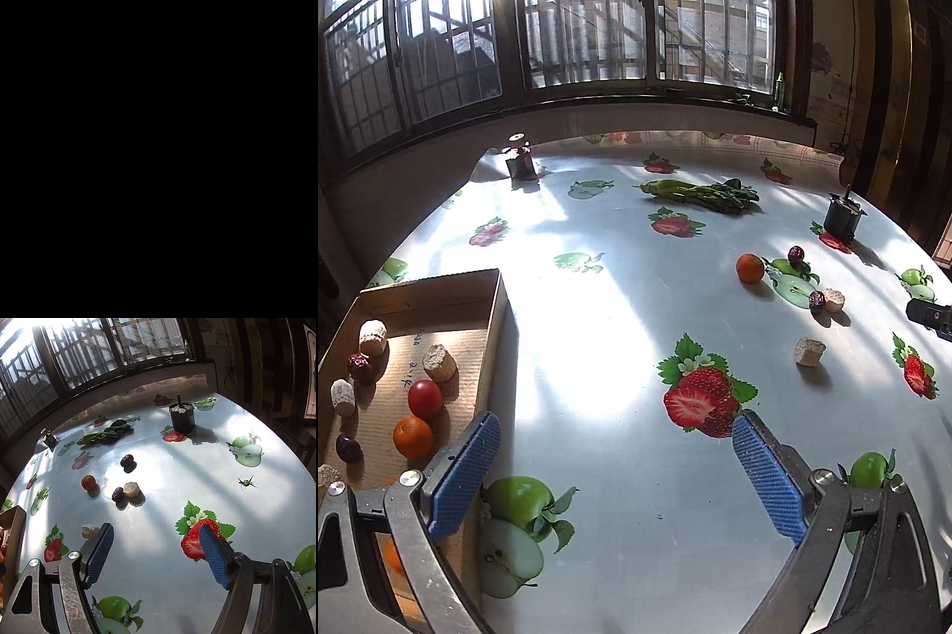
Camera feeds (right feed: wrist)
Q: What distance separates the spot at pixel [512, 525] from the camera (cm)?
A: I'd estimate 14.6 centimeters.
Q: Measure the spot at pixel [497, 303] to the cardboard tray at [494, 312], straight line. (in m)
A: ~0.012 meters
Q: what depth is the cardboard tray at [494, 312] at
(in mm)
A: Approximately 236 millimeters.
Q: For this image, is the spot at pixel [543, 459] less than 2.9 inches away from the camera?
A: no
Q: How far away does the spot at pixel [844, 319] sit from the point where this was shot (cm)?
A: Maybe 27.5 centimeters.
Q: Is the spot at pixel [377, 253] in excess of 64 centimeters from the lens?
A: yes
